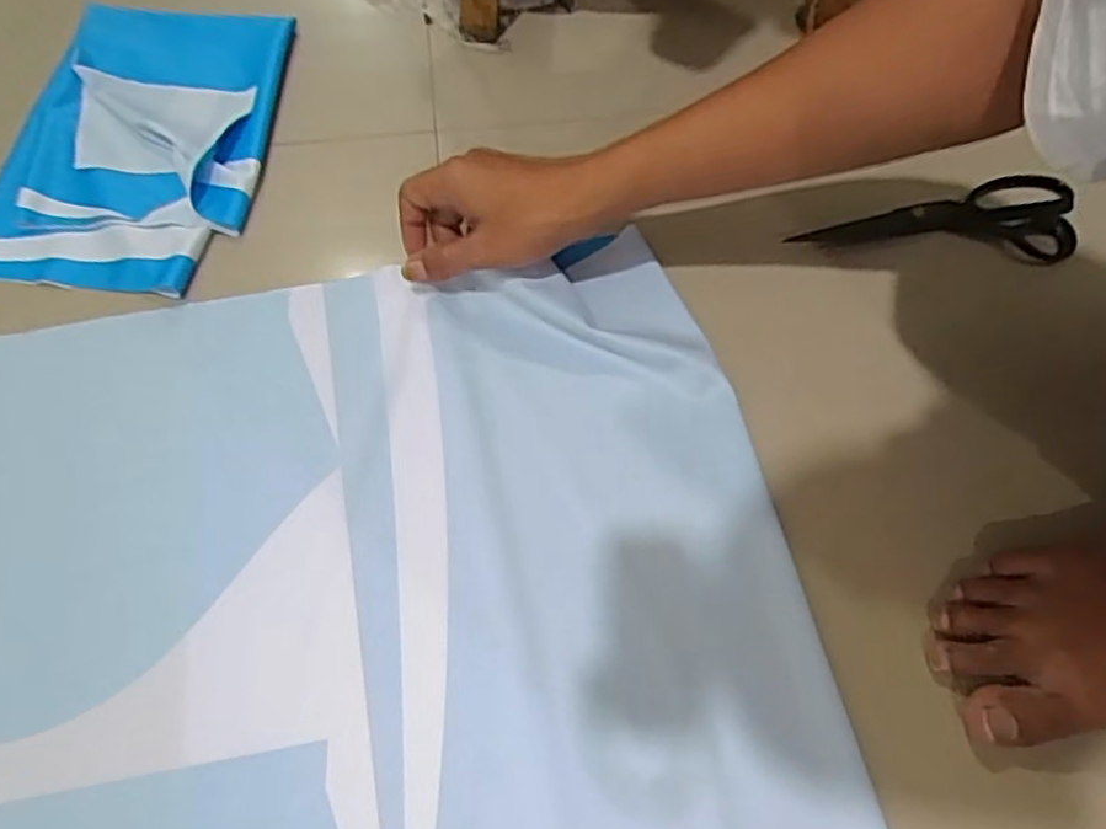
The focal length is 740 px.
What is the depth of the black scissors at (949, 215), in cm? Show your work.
Edges: (787, 237), (1067, 260)
True size across the view ≈ 21.2 cm
Apparent size = √((1067 − 787)² + (260 − 237)²) = 281 px
Distance = focal length × true size / apparent size = 740 × 21.2 / 281 = 55.8 cm
